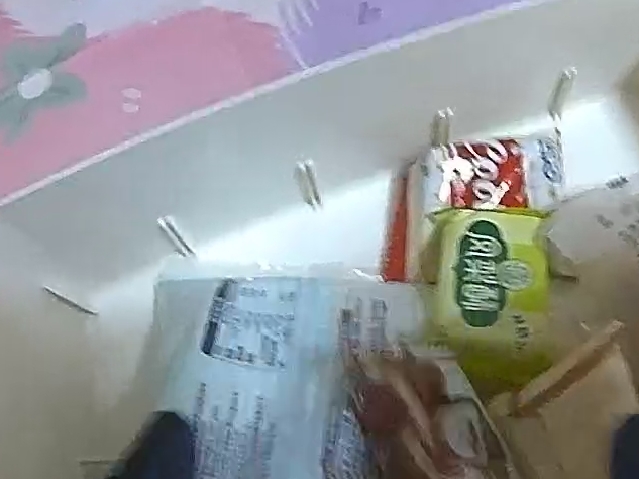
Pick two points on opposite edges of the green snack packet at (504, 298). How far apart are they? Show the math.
Real span ≈ 4.2 cm
Endpoints: (432, 300), (548, 297)
Span in the image = sqrt((548 - 432)^2 + (300 - 297)^2) = 116 px
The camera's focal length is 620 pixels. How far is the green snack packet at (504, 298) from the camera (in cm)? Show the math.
Distance from the camera = focal length * real span / span in the image = 620 * 4.2 / 116 = 22.4 cm
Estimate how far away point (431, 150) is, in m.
0.251
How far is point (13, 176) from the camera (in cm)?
28.0
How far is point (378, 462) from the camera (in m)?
0.166
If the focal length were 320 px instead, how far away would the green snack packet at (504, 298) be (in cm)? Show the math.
Distance from the camera = focal length * real span / span in the image = 320 * 4.2 / 116 = 11.6 cm
